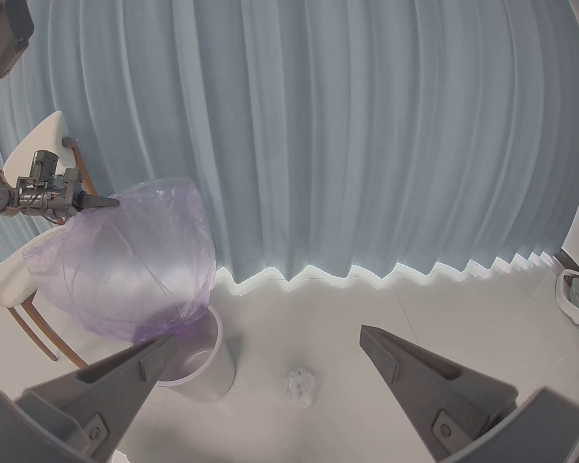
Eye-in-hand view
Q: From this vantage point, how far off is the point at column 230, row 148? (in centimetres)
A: 56.3
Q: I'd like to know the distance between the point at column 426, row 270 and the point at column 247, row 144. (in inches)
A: 34.0
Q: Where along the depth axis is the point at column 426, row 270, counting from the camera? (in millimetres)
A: 769
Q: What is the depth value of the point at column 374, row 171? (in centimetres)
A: 57.9
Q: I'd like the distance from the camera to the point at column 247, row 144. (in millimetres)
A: 552
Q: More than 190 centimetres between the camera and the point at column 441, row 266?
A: nope
